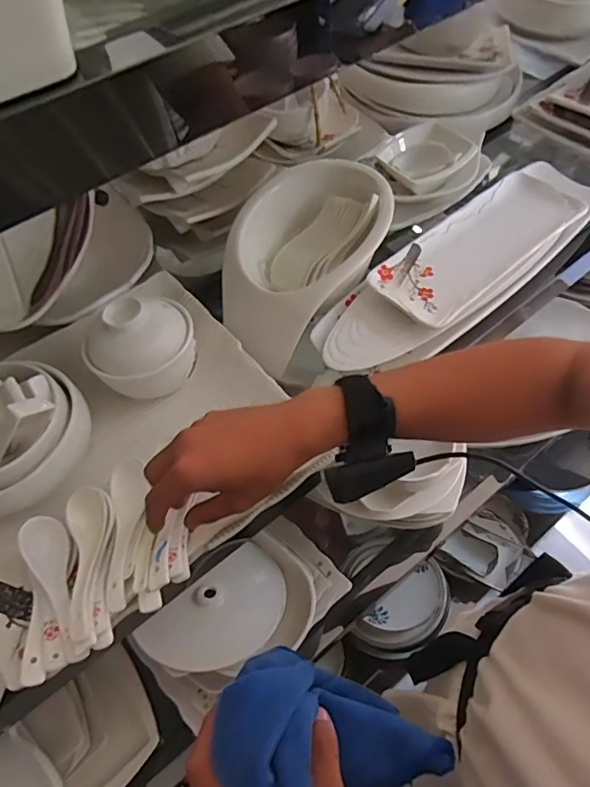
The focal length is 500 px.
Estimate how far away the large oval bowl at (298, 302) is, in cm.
62.2
